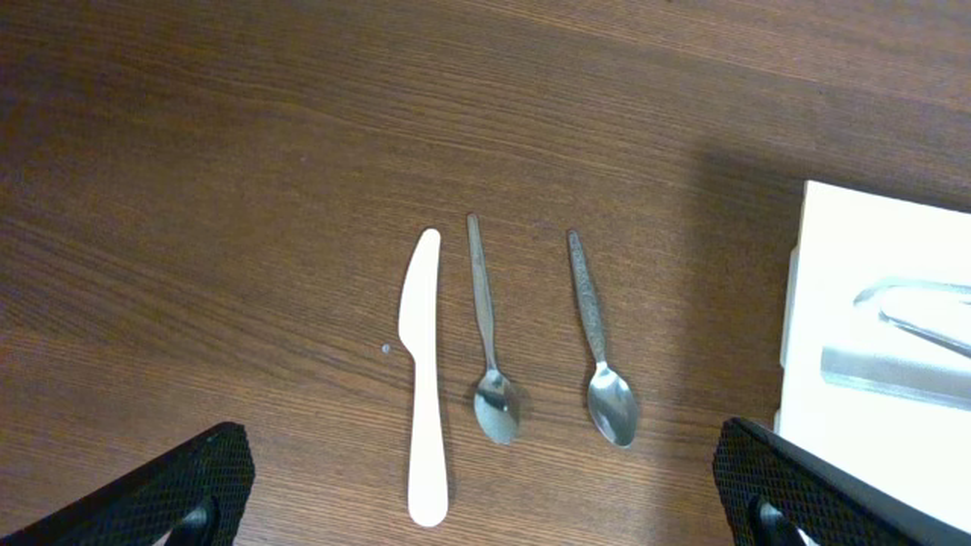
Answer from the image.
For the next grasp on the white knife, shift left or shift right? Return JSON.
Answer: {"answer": "left"}
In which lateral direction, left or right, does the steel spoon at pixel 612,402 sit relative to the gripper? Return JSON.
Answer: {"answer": "right"}
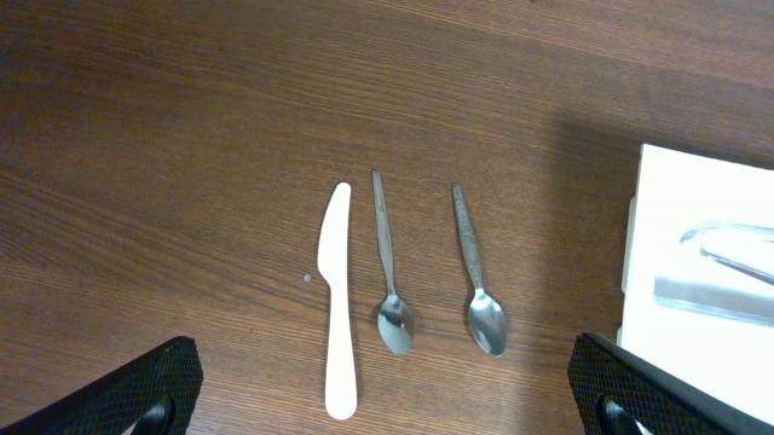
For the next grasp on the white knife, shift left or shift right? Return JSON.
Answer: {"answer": "left"}
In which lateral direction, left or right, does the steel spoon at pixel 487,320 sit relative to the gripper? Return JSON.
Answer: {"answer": "right"}
